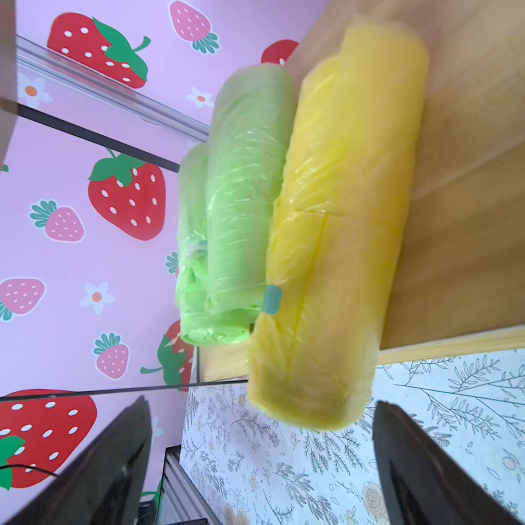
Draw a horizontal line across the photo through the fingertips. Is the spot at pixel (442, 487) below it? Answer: Yes
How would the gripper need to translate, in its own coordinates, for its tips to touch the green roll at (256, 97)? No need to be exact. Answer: Left: 0 inches, up: 4 inches and forward: 5 inches
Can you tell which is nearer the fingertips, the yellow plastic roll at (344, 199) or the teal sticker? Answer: The teal sticker
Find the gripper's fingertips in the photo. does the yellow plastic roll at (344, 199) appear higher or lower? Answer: Higher
